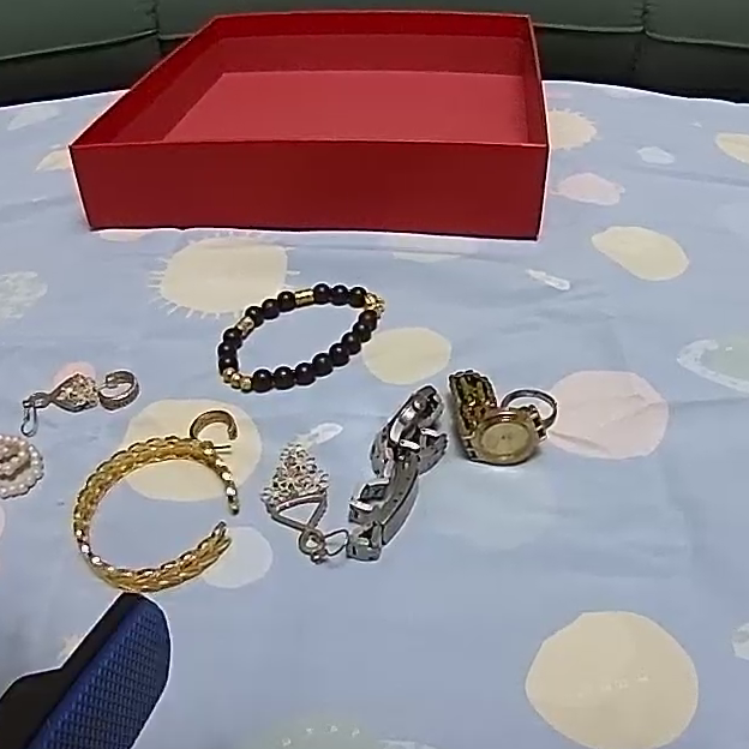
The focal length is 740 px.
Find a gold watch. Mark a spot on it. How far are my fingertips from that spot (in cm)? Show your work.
Where the fingertips would meet: pixel (470, 578), depth ≈ 12.9 cm
Gold watch: pixel (498, 430), depth ≈ 24.2 cm
Forward = object depth − fingertip depth = 24.2 − 12.9 = 11.3 cm
Right of the fingertips ≈ 1.0 cm
Down from the fingertips ≈ -1.8 cm
Distance = √(forward² + right² + down²) = √(11.3² + 1.0² + (-1.8)²) = 11.5 cm
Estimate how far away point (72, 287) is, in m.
0.319
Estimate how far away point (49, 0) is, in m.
0.921
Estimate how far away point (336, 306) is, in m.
0.311
